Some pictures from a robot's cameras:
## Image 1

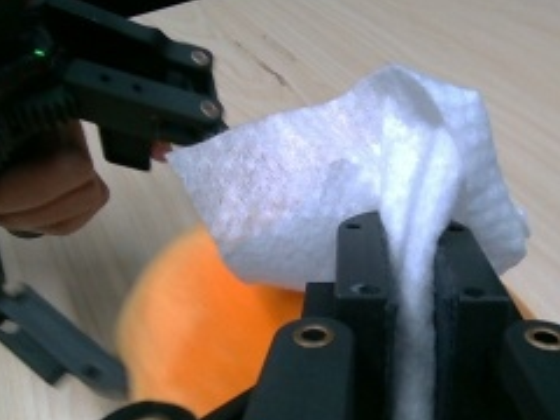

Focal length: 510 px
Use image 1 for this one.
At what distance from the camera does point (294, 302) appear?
~13.0 centimetres
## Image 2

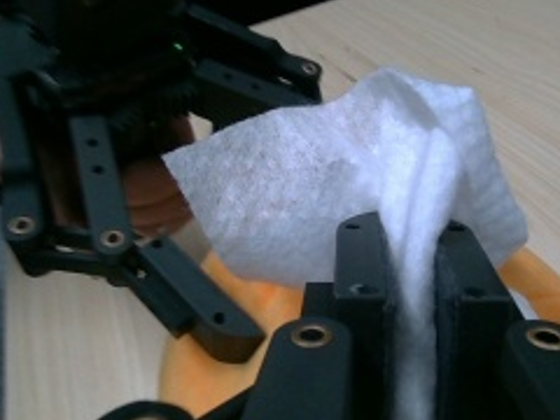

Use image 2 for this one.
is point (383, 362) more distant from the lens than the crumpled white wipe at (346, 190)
no
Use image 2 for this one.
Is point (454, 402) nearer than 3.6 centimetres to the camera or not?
no
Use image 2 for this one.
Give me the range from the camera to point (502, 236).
~11.2 centimetres
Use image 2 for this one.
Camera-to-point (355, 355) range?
~7.4 centimetres
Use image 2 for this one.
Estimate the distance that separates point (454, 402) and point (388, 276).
~2.2 centimetres
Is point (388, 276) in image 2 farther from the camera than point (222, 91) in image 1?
no
